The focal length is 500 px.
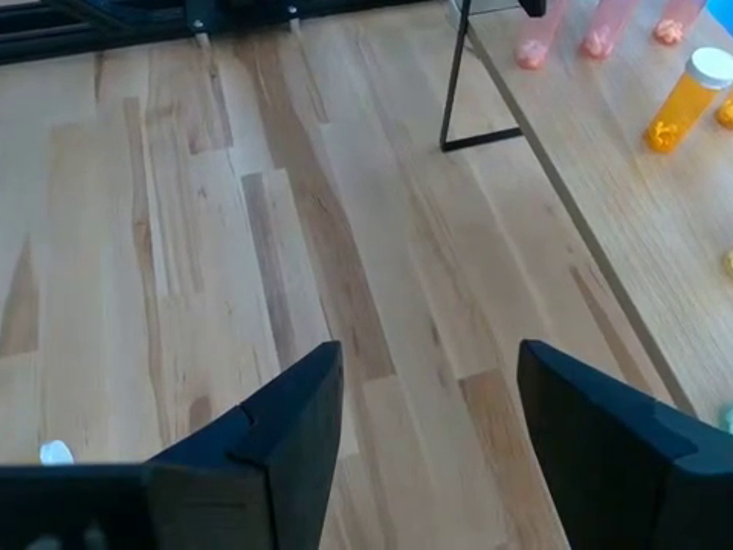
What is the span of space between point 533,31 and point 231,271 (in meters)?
0.307

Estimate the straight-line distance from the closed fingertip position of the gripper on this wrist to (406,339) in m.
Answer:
0.302

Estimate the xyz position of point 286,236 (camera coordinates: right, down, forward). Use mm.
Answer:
(-72, -35, 454)

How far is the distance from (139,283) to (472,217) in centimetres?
30.2

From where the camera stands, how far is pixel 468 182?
1.591 feet

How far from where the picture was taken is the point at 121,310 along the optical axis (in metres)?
0.418

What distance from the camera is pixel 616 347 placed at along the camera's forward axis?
405mm

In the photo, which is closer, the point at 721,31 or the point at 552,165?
the point at 552,165

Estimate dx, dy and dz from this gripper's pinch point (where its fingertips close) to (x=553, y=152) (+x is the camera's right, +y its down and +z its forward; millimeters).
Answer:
(105, -98, 206)

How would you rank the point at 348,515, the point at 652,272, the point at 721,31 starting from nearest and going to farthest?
the point at 652,272 < the point at 348,515 < the point at 721,31

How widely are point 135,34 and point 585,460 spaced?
0.644m

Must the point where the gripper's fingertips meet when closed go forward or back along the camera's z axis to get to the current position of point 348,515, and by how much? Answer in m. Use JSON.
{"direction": "forward", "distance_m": 0.238}

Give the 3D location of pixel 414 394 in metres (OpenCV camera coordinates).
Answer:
(0.038, 0.094, 0.387)

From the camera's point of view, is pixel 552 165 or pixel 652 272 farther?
pixel 552 165

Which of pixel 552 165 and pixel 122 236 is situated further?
pixel 122 236

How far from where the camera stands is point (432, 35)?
0.587 meters

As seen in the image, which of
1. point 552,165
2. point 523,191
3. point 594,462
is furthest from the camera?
point 523,191

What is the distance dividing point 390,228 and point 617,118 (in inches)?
8.20

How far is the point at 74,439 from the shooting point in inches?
14.58

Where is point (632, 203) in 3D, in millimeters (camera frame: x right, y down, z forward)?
(164, -44, 296)

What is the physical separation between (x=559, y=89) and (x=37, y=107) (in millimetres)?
513

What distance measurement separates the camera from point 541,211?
470 mm

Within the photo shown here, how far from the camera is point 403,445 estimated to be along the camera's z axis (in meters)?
0.369

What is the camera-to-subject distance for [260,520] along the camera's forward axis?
0.189 ft

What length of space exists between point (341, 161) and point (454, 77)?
0.135 meters

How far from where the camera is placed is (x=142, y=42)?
1.878ft

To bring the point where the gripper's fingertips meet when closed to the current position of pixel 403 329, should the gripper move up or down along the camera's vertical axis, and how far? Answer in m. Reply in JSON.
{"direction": "down", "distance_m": 0.027}
